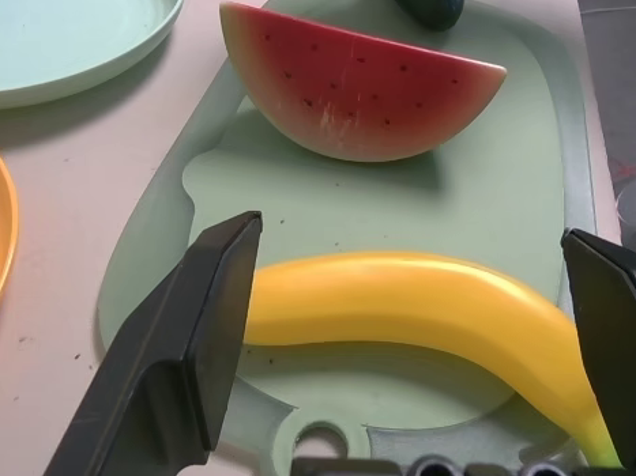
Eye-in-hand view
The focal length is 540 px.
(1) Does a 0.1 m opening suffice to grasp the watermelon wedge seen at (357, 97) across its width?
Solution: Yes
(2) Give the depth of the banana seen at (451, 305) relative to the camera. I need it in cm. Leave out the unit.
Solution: 19.5
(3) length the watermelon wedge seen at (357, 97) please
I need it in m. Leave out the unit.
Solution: 0.109
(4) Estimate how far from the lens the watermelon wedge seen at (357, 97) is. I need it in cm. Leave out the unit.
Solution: 24.7
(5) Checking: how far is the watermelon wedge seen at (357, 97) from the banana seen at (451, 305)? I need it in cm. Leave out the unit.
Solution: 10.7
